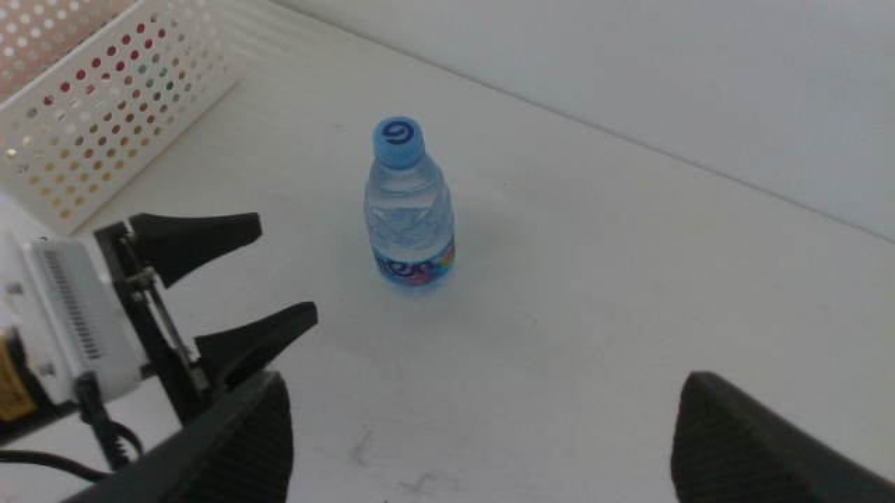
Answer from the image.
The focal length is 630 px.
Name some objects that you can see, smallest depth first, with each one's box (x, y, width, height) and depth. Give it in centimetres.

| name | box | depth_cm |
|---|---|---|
| clear plastic water bottle | [365, 116, 91, 170] | 44.6 |
| white perforated plastic basket | [0, 0, 239, 235] | 51.1 |

